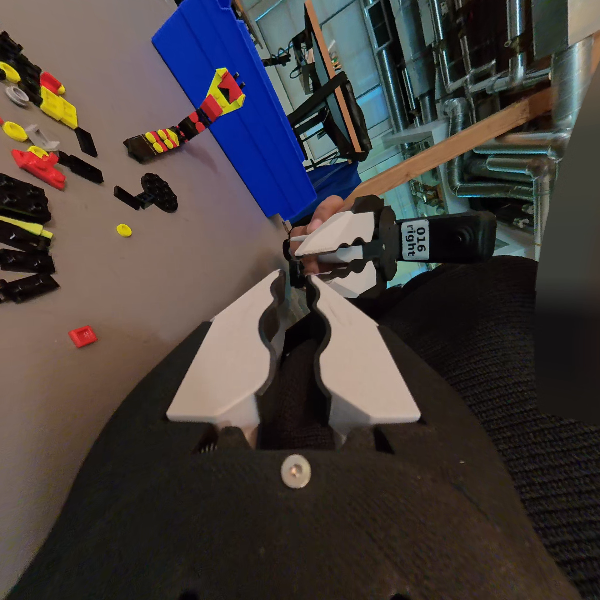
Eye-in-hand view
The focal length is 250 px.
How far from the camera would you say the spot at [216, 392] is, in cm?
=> about 7.0 cm
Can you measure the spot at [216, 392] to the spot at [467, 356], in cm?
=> about 21.4 cm
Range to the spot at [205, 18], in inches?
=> about 11.4 in
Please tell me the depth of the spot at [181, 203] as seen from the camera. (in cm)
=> about 23.1 cm
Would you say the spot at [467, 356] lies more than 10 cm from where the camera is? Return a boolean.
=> true
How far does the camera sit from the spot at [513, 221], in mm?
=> about 2991 mm
